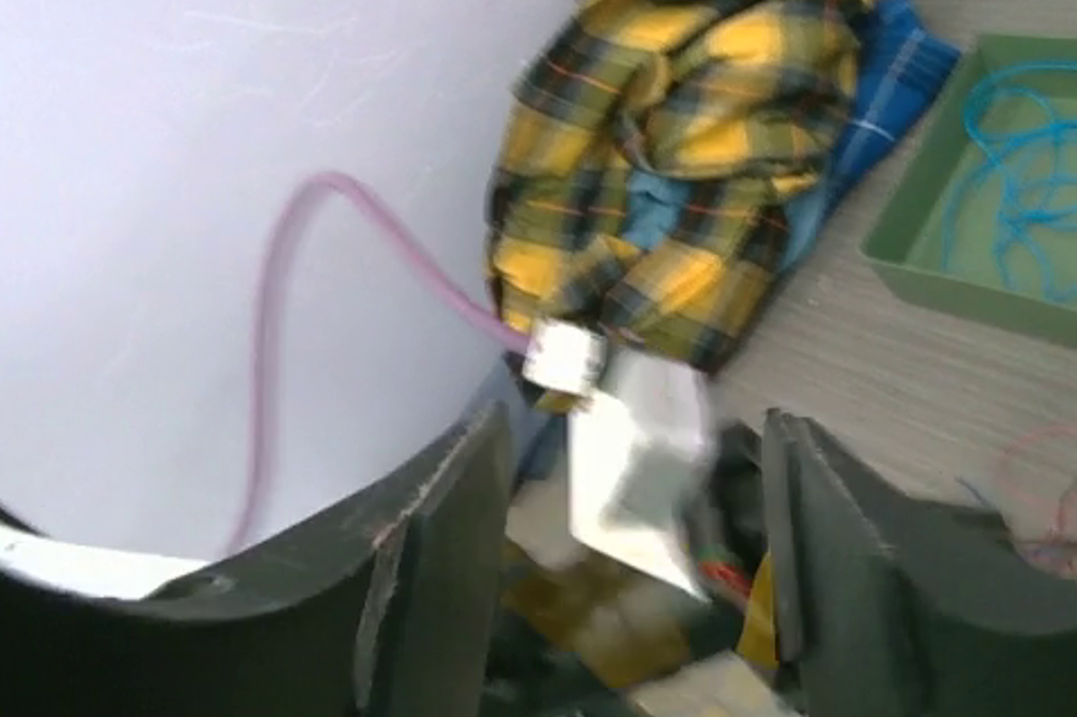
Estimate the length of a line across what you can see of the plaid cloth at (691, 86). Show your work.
Real span ≈ 22.5 cm
Endpoints: (564, 29), (827, 147)
Apparent span = √((827 − 564)² + (147 − 29)²) = 288 px
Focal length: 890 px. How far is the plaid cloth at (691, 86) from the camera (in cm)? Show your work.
Distance = focal length × real span / apparent span = 890 × 22.5 / 288 = 69.5 cm
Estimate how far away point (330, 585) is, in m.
0.07
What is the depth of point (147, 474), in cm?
72.6
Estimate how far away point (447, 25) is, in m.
0.77
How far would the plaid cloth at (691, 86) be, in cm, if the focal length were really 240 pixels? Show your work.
Distance = focal length × real span / apparent span = 240 × 22.5 / 288 = 18.8 cm
